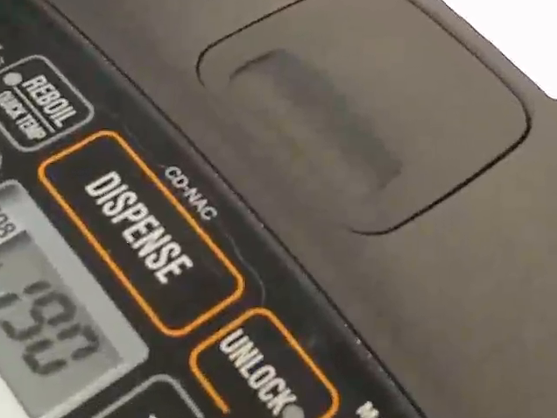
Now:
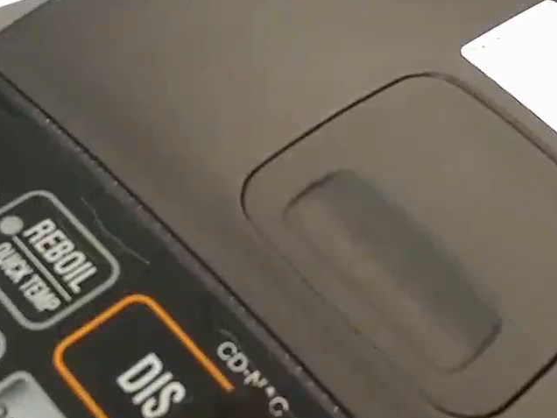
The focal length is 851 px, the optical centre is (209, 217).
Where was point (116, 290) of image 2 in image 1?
[91, 127]
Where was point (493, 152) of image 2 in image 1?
[415, 41]
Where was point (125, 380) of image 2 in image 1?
[91, 188]
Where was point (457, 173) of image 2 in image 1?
[381, 55]
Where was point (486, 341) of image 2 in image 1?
[388, 179]
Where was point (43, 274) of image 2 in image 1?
[34, 114]
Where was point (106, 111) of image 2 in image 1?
out of view
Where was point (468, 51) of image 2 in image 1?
out of view
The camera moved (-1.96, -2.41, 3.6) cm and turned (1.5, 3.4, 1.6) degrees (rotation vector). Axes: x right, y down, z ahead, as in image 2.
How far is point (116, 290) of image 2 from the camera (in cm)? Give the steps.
In image 1: (91, 127)
Lens distortion: small
Without the rotation = (91, 127) rotated by (-1.5, -3.4, -1.6) degrees = (37, 153)
Disparity in y = 153 - 290 = -137 px
Pixels from centre = 153 - 217 = -64 px
Depth = (focal length * move down - pixels from centre * move ahead) / disparity = (851 * (-2.41) - (-64) * 3.6) / (-137) = (-2050.91 - (-230.4)) / (-137) = -1820.51 / (-137) = 13.3 cm
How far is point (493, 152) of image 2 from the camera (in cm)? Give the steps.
In image 1: (415, 41)
Lens distortion: small
Without the rotation = (415, 41) rotated by (-1.5, -3.4, -1.6) degrees = (357, 61)
Disparity in x = 357 - 493 = -136 px
Pixels from centre = 357 - 209 = 148 px
Depth = (focal length * move right - pixels from centre * move ahead) / disparity = (851 * (-1.96) - 148 * 3.6) / (-136) = (-1667.96 - 532.8) / (-136) = -2200.76 / (-136) = 16.2 cm
